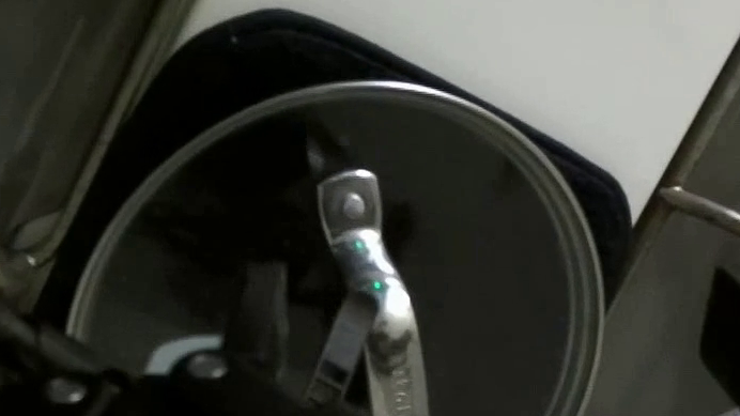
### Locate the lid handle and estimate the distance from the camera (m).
(394, 322), 0.199 metres

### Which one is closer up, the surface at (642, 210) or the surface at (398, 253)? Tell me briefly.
The surface at (398, 253).

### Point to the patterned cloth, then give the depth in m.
This image doesn't seem to have a patterned cloth in it.

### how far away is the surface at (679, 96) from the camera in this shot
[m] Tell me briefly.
I'd say 0.267 metres.

